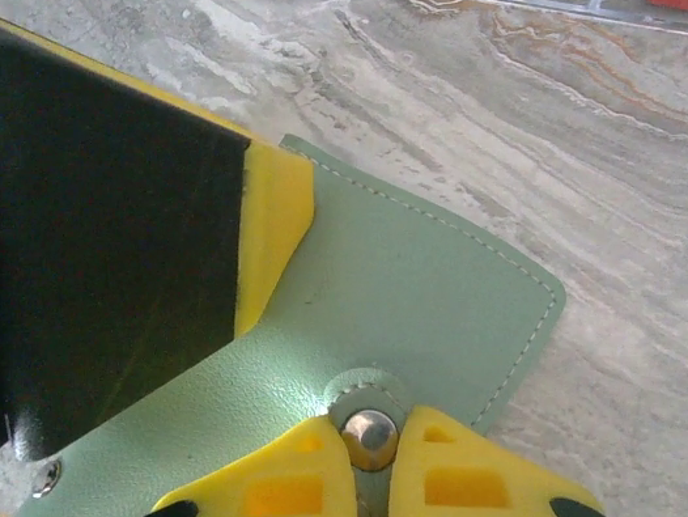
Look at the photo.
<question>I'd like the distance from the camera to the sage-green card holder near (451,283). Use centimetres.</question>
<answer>11.8 cm</answer>
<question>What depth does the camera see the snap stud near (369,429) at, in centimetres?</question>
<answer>8.8 cm</answer>
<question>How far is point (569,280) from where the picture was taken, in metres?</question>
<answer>0.116 m</answer>
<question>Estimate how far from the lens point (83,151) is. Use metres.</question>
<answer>0.063 m</answer>
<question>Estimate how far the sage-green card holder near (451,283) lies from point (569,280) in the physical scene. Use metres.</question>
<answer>0.027 m</answer>
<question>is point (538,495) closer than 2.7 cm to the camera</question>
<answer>no</answer>
